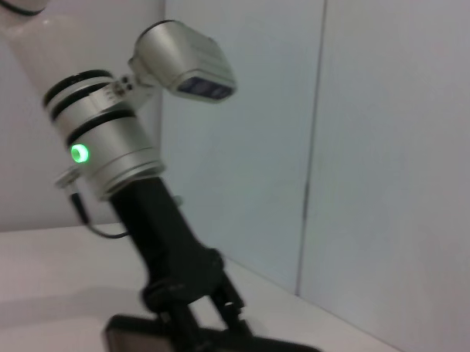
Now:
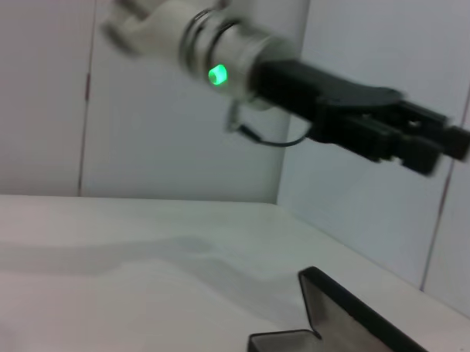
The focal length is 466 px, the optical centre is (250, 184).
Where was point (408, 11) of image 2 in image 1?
[265, 27]
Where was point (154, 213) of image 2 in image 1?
[22, 248]
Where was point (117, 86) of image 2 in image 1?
out of view
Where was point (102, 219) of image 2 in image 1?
out of view
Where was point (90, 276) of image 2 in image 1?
out of view
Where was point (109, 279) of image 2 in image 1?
out of view
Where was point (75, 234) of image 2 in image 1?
out of view
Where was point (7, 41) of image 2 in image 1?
out of view
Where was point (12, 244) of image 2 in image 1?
out of view
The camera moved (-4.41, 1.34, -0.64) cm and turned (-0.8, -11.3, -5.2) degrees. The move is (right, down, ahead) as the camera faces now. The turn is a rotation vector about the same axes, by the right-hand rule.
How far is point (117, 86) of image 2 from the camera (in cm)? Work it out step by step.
In image 1: out of view, so can't triangulate
Depth by eye ≈ 75.3 cm
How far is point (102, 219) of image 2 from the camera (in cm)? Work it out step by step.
In image 1: out of view, so can't triangulate
Depth by eye ≈ 67.9 cm
